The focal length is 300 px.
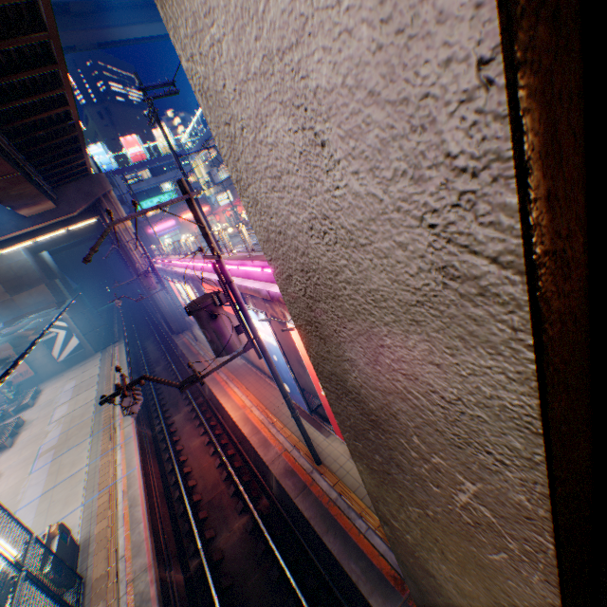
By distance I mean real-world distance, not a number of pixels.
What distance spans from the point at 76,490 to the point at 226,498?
25.7 ft

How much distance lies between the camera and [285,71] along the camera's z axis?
106cm

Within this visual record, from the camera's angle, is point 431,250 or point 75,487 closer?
point 431,250

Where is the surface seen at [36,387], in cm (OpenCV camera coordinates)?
(-2591, 815, 2945)

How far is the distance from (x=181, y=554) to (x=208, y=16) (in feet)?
49.1

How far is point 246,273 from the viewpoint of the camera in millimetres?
12289

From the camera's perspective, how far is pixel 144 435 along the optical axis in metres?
17.6

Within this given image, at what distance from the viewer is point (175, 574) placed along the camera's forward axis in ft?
33.3

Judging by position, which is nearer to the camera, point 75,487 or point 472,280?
point 472,280

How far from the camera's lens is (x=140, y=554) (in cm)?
1019

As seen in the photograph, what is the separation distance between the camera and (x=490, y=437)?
3.77 ft

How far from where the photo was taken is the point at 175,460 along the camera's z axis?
15.1 meters

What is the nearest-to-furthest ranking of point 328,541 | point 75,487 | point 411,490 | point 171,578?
point 411,490 → point 328,541 → point 171,578 → point 75,487

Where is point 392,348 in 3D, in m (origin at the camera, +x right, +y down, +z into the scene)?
(0.40, 0.20, 1.37)

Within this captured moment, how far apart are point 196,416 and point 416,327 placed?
1980 cm

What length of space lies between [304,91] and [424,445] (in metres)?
1.67

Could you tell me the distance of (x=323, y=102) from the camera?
3.26 feet

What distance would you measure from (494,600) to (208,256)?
7.75 metres

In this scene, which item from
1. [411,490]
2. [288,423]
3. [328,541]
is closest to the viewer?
[411,490]

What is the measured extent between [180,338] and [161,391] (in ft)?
22.6

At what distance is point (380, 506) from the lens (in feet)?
8.97

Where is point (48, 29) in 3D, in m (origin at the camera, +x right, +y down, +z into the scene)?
(-7.52, -8.08, 8.96)

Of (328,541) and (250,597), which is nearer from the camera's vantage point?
(328,541)
